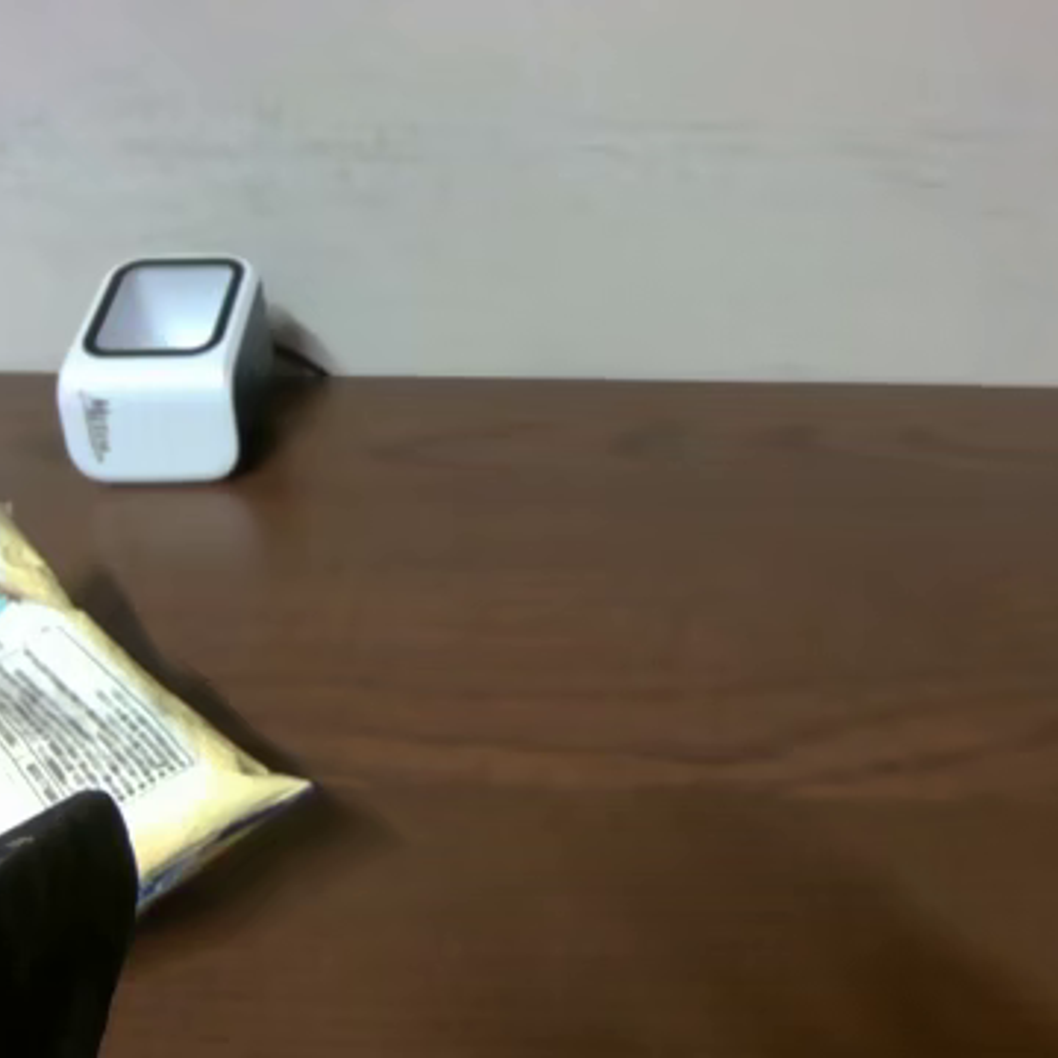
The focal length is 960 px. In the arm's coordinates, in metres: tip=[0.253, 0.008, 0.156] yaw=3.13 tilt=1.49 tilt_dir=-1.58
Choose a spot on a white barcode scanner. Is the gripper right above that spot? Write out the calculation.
White barcode scanner: at (166, 380)
Where the gripper would land: below the picture
Offset right in the picture ≈ -0.215 m
Offset up in the picture ≈ 0.374 m
Picture right, in the arm's axes = (cos(yaw), sin(yaw)) = (cos(3.13), sin(3.13)) = (-1.000, 0.012)
Picture up, in the arm's axes = (-sin(yaw), cos(yaw)) = (-0.012, -1.000)
Move = offset right × picture right + offset up × picture up = -0.215 × (-1.000, 0.012) + 0.374 × (-0.012, -1.000) = (0.211, -0.377) m
Goal = tip + move = (0.253, 0.008) + (0.211, -0.377) = (0.464, -0.369) m
Distance to move = √(0.211² + (-0.377)²) = 0.432 m
Lined up (within 0.02 m)? 0.432 ≥ 0.02, so no
